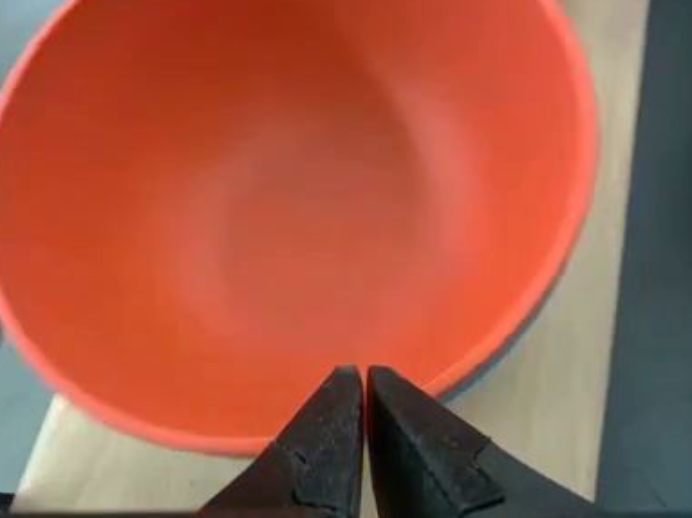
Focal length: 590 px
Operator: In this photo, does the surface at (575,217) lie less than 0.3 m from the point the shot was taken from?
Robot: Yes
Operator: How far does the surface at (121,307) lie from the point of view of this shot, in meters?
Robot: 0.163
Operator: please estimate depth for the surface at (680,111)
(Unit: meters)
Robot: 0.376
